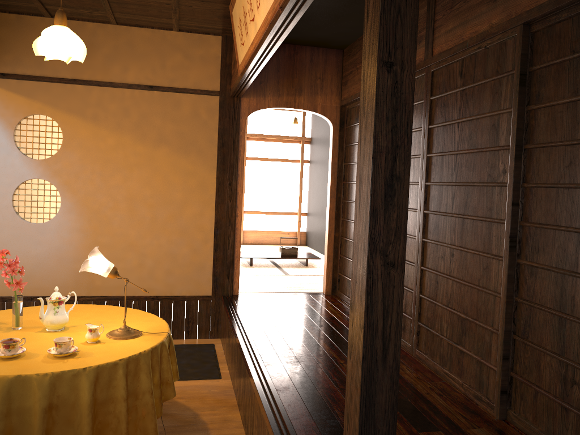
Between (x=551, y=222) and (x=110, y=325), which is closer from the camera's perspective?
(x=551, y=222)

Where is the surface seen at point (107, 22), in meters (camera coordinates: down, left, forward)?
(-1.70, 1.72, 4.74)

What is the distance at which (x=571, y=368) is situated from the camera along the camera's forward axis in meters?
2.19

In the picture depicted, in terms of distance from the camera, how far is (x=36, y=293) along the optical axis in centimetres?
472

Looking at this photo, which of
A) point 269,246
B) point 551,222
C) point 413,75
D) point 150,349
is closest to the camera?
point 413,75

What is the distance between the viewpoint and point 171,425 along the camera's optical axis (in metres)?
3.26

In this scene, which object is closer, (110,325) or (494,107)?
(494,107)

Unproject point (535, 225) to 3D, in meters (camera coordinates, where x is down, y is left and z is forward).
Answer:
(0.11, -1.18, 2.41)

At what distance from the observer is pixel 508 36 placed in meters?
2.59

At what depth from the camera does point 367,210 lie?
127 cm

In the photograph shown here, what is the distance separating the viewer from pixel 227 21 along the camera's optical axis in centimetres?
455

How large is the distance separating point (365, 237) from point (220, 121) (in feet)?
12.9

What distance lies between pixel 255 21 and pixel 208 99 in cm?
190

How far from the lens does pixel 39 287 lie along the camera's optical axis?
4.72m

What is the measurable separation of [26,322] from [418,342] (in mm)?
2520

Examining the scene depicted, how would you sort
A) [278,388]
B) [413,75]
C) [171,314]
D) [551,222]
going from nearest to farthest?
1. [413,75]
2. [551,222]
3. [278,388]
4. [171,314]

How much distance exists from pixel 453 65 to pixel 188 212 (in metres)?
2.90

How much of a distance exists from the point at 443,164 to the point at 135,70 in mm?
3112

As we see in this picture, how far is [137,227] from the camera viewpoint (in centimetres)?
489

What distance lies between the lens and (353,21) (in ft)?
14.3

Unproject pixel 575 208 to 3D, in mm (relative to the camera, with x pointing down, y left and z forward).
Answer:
(25, -1249, 2199)

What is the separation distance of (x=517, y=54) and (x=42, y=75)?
406 centimetres

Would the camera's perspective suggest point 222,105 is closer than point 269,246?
Yes
